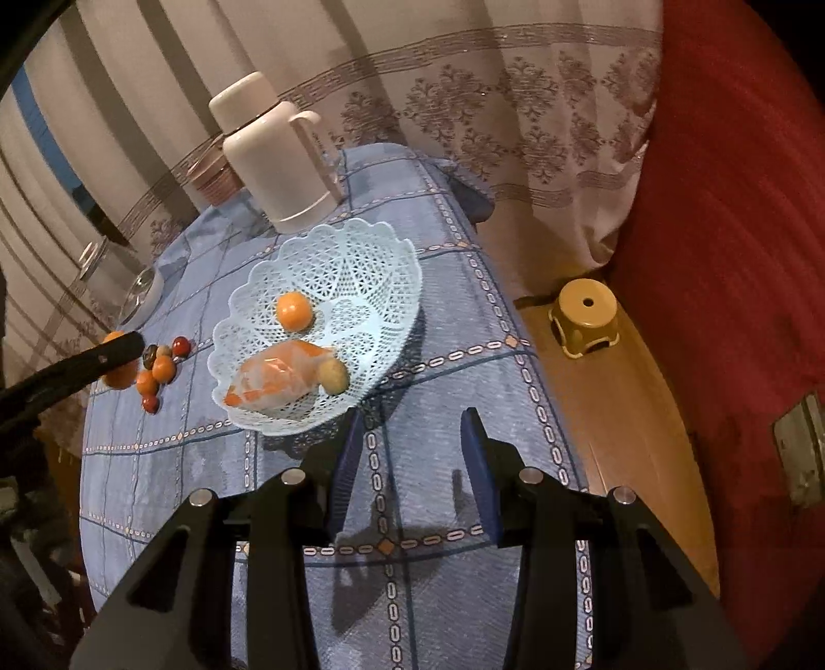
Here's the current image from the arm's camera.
For a two-finger grasp, how wide is the tan fruit? Reply in plain English.
It's about 28 millimeters across.
Check which of the tan fruit and the basket is farther from the camera. Reply in plain English.
The basket is farther.
Which object has the greater depth, the bag or the small yellow stool? Reply in plain English.
The more distant is the small yellow stool.
